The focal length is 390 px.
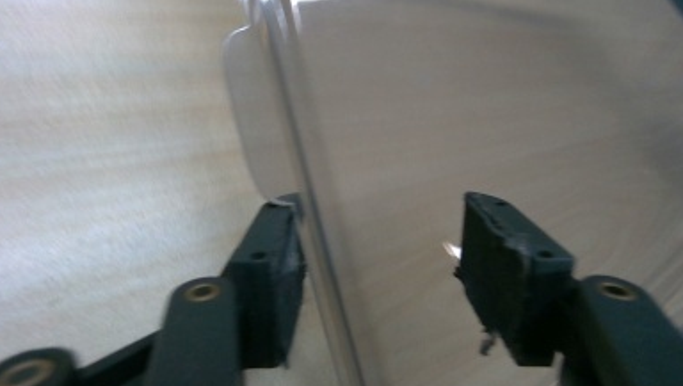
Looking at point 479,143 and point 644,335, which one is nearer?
point 644,335

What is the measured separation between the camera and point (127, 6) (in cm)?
12.8

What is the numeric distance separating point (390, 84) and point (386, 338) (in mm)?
109

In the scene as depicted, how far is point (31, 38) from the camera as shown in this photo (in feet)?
0.359

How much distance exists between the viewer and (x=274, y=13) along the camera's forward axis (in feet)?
0.516

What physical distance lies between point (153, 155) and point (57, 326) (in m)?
0.048

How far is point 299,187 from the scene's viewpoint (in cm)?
12.8

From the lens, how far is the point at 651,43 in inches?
14.67

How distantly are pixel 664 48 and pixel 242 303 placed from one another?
50.1 cm

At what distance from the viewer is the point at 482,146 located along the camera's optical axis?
186mm

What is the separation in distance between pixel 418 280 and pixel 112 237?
95 millimetres

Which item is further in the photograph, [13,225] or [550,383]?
[550,383]

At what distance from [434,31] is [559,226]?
12.3cm

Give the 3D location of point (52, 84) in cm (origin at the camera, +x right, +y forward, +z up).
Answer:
(-7.9, 10.7, 3.0)

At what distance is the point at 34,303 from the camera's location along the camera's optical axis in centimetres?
8.5

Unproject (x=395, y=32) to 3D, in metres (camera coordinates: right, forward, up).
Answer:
(0.027, 0.193, 0.080)

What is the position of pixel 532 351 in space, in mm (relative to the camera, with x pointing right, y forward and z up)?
(36, 72, -30)

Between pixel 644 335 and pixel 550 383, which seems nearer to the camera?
pixel 644 335

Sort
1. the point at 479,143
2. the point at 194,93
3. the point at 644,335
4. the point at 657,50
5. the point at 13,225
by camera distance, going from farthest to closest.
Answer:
the point at 657,50
the point at 479,143
the point at 194,93
the point at 13,225
the point at 644,335

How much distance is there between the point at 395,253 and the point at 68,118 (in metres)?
0.106

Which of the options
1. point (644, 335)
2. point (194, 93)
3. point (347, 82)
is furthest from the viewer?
point (347, 82)

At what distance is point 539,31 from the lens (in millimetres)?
274

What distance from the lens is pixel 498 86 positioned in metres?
0.218
